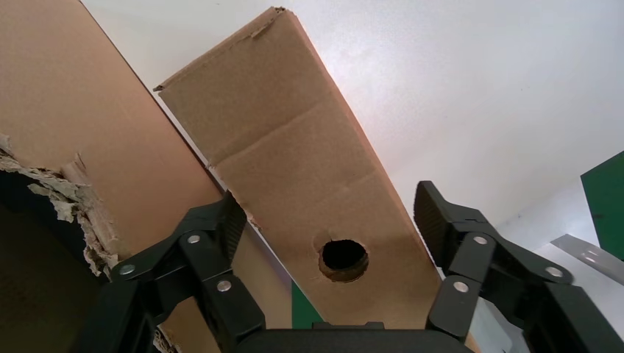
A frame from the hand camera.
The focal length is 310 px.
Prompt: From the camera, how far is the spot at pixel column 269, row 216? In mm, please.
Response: Approximately 128 millimetres.

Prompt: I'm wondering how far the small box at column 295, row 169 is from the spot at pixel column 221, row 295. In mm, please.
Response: Approximately 52 millimetres.

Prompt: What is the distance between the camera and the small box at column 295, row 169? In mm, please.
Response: Approximately 120 millimetres.

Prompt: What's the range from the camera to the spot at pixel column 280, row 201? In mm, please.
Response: Approximately 125 millimetres.

